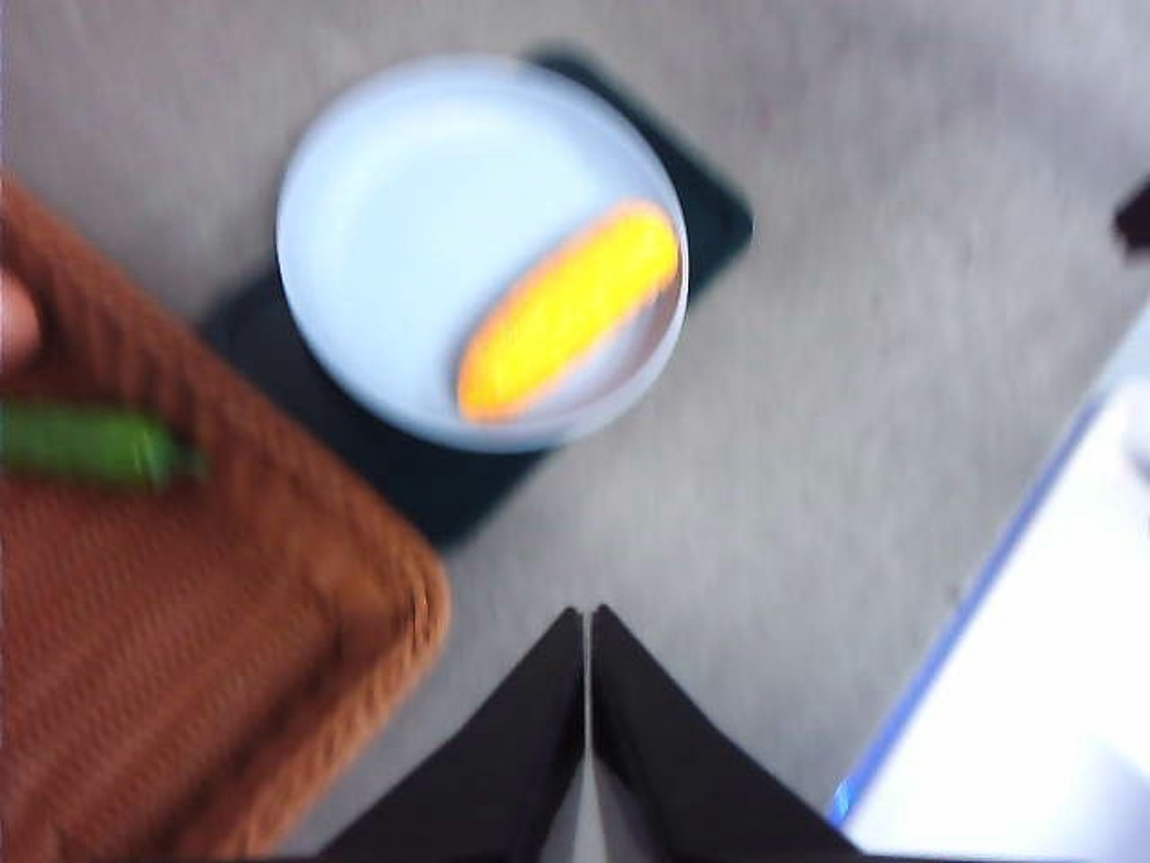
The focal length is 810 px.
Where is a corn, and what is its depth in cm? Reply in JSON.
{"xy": [613, 268], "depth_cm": 40.9}
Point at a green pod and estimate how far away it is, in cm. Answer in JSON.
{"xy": [94, 444], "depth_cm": 33.1}
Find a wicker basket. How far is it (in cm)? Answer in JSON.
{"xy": [212, 637], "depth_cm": 34.8}
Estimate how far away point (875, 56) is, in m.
0.532
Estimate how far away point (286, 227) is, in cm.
39.1
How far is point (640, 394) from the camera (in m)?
0.429
